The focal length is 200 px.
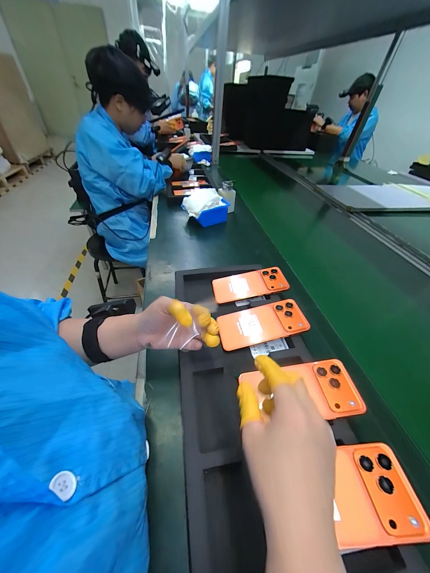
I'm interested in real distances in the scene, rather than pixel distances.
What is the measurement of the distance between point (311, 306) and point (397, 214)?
0.915 meters

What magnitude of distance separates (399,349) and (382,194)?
89.5 centimetres

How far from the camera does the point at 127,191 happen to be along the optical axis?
83.9cm

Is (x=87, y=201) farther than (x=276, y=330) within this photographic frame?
Yes

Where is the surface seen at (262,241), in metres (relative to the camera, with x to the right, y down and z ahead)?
(0.154, -0.144, 0.649)

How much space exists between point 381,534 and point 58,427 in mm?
327

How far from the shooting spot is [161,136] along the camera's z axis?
1614mm

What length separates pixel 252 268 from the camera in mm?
507

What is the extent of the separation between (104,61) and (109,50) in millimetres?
34

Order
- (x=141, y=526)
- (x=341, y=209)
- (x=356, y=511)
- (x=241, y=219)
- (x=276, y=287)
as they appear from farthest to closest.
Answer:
(x=341, y=209), (x=241, y=219), (x=276, y=287), (x=356, y=511), (x=141, y=526)

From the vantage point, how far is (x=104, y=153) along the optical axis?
73.4 cm

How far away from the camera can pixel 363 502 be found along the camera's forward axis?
21.7cm

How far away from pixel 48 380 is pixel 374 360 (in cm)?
93.1

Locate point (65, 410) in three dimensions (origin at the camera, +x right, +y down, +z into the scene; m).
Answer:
(-0.135, 0.113, 0.183)

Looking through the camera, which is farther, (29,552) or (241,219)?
(241,219)

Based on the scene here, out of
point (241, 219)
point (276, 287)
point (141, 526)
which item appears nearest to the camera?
point (141, 526)

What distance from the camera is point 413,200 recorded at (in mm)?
1081

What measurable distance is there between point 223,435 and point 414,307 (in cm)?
74.8

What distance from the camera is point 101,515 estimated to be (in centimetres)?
16.4

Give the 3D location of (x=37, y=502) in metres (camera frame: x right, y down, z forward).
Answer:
(-0.124, 0.152, 0.142)

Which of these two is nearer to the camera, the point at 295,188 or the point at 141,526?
the point at 141,526

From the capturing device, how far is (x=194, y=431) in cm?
26.8

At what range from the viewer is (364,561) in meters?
0.204
